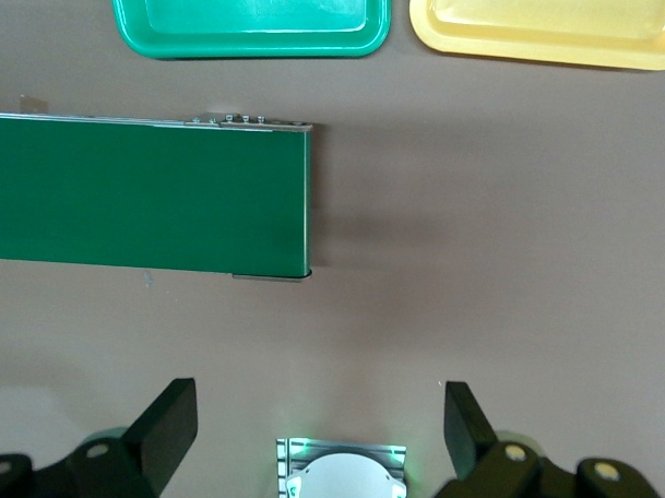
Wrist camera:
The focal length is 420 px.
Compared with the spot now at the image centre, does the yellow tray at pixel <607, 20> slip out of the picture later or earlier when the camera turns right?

Later

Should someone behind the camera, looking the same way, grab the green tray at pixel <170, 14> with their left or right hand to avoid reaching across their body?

Left

